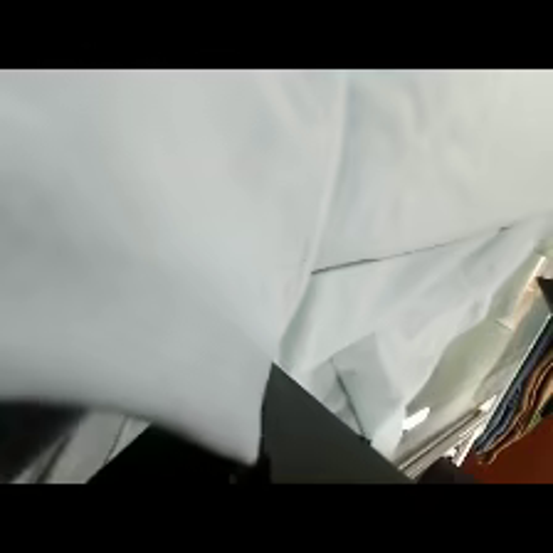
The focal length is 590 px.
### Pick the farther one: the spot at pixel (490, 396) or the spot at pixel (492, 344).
spot at pixel (490, 396)

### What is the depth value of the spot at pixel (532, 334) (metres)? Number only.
0.708

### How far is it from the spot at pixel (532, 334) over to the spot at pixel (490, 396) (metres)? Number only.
0.089

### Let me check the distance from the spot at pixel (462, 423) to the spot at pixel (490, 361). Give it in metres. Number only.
0.095

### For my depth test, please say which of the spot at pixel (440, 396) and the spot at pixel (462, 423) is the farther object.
spot at pixel (462, 423)

